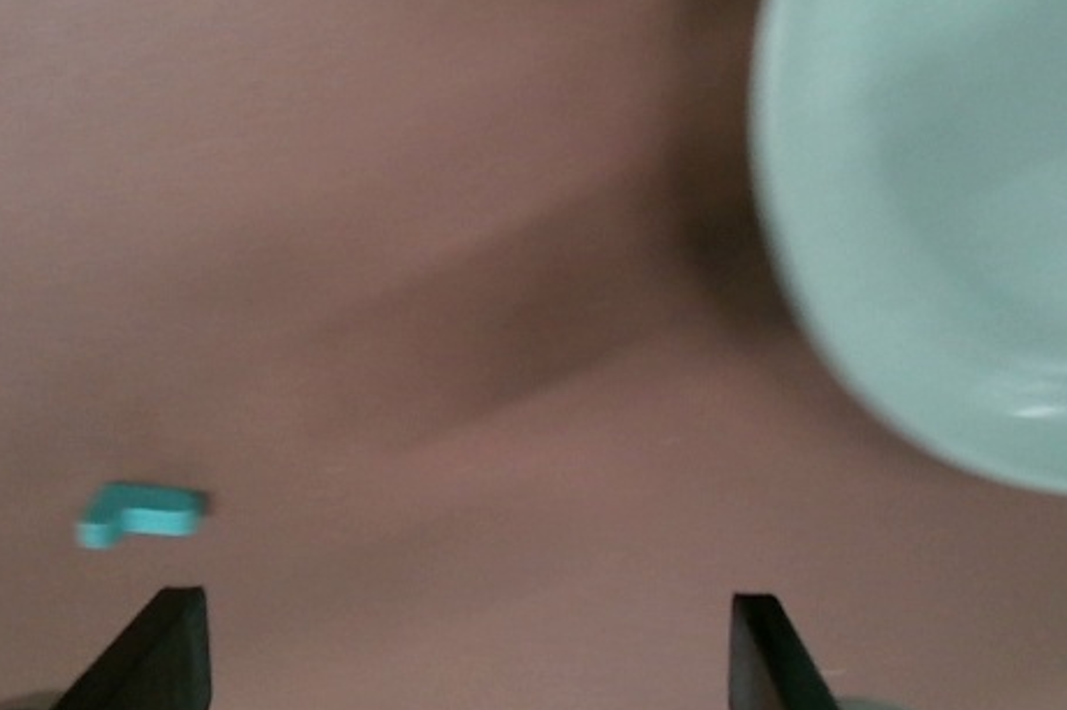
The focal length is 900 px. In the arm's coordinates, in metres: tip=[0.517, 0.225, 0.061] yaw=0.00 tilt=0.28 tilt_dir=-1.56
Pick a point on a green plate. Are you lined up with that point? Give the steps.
Green plate: at (996, 191)
Going straight down, the gripper lands at: (489, 421)
Gap right in the image ≈ 0.113 m
Gap up in the image ≈ 0.061 m
Image right, in the arm's axes = (cos(yaw), sin(yaw)) = (cos(0.00), sin(0.00)) = (1.000, 0.000)
Image up, in the arm's axes = (-sin(yaw), cos(yaw)) = (0.000, 1.000)
Move = gap right × image right + gap up × image up = 0.113 × (1.000, 0.000) + 0.061 × (0.000, 1.000) = (0.113, 0.061) m
New position = tip + move = (0.517, 0.225) + (0.113, 0.061) = (0.630, 0.286) m
Distance to move = √(0.113² + 0.061²) = 0.128 m
Lined up (within 0.02 m)? 0.128 ≥ 0.02, so no
